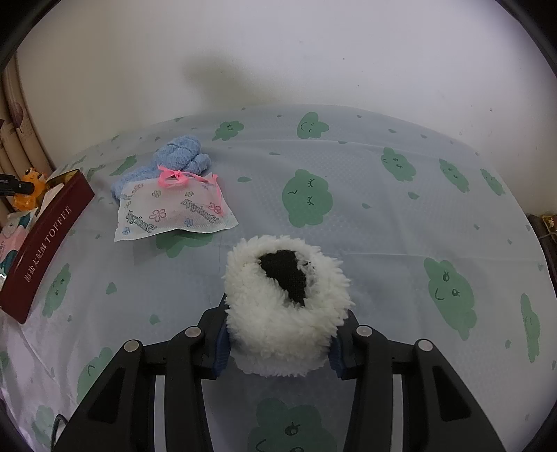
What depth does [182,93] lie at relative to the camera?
12.29 inches

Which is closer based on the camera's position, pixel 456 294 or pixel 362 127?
pixel 456 294

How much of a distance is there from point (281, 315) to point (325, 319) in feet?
0.056

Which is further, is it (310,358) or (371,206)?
(371,206)

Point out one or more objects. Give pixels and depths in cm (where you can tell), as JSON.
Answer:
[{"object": "white printed packet", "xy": [173, 208], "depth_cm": 15.5}, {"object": "blue rolled towel", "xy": [177, 156], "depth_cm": 19.6}, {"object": "orange toy", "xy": [39, 184]}]

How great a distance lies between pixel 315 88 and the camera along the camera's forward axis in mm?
279

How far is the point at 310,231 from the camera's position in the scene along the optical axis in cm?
15.7

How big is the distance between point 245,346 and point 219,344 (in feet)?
0.036

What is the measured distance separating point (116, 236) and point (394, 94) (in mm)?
403

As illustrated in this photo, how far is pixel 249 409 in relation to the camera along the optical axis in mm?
84

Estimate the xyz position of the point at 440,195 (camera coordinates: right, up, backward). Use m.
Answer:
(0.172, 0.044, -0.175)

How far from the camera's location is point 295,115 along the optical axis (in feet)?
0.954

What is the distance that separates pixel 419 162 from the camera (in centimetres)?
21.2

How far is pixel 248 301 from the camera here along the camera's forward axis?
0.085 metres

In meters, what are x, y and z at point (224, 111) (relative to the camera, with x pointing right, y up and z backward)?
(-0.095, 0.229, -0.333)

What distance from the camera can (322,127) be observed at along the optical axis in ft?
0.872
